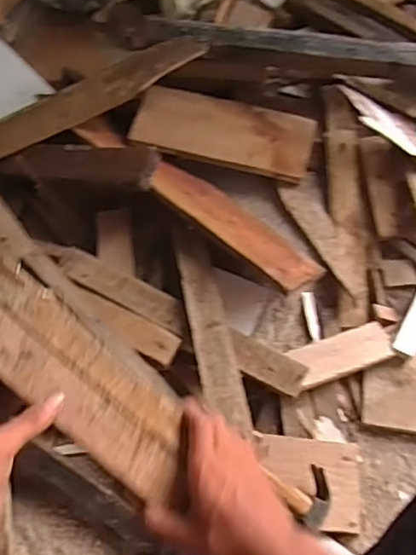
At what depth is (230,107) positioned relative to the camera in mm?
937

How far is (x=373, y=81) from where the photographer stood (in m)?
0.977

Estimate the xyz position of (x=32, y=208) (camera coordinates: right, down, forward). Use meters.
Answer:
(-0.277, -0.109, 0.894)

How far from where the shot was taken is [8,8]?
1.140 metres

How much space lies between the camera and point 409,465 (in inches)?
29.92

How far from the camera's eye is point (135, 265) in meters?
0.861

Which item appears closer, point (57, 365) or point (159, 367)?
point (57, 365)

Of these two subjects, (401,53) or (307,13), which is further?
(307,13)

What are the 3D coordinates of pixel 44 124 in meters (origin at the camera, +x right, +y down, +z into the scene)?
(-0.271, -0.255, 0.930)

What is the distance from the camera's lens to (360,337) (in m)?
0.826

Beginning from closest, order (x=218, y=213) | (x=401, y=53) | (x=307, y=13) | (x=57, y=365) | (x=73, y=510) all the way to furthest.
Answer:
(x=57, y=365)
(x=73, y=510)
(x=218, y=213)
(x=401, y=53)
(x=307, y=13)

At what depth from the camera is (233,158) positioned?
0.913 meters

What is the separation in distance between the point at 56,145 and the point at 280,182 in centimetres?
36.2

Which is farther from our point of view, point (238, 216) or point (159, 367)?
point (238, 216)

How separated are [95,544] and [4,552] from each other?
104mm

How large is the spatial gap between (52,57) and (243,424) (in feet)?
2.732

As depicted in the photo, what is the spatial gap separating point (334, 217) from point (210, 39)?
0.357 m

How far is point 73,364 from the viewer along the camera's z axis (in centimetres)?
48.0

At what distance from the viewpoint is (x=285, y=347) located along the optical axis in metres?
0.840

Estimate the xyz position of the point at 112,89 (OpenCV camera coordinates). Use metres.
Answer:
(-0.156, -0.306, 0.909)

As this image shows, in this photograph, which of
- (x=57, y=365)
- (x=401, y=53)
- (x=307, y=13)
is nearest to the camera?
(x=57, y=365)

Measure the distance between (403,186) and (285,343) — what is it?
310mm

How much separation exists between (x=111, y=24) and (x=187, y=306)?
0.694m
